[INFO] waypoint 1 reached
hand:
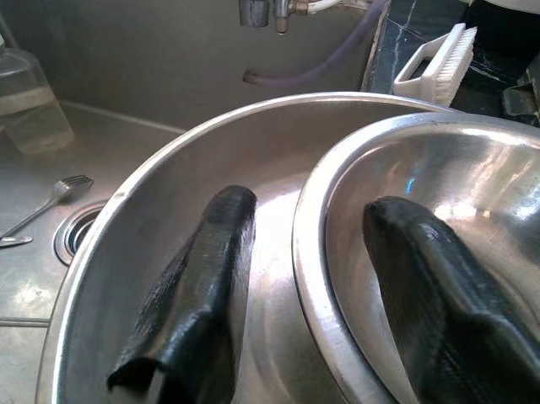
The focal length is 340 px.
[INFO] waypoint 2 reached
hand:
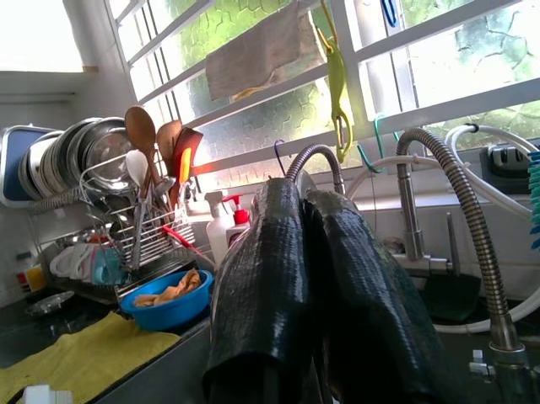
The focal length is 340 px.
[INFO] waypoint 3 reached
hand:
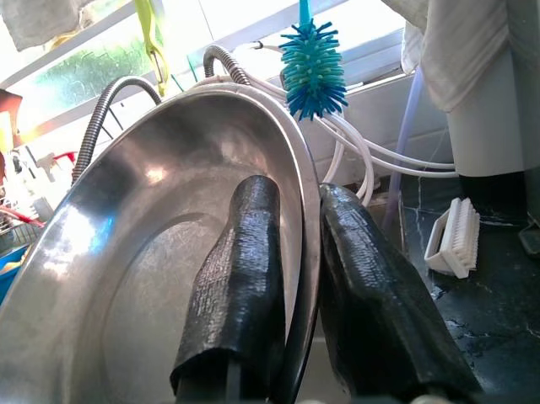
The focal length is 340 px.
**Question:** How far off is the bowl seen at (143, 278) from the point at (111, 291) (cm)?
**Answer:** 2.5cm

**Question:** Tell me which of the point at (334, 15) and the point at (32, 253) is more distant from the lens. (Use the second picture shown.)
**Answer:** the point at (32, 253)

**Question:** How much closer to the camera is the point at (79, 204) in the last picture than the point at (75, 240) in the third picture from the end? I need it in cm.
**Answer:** 20.9cm

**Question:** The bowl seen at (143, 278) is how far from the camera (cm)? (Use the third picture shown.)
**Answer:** 18.1cm

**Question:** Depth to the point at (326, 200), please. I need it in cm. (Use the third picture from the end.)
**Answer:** 9.1cm

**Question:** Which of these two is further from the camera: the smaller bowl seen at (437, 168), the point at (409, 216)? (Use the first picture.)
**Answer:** the smaller bowl seen at (437, 168)

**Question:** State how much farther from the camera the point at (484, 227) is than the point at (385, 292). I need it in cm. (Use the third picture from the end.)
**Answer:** 4.9cm

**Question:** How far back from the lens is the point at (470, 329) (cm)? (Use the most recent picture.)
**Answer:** 20.0cm

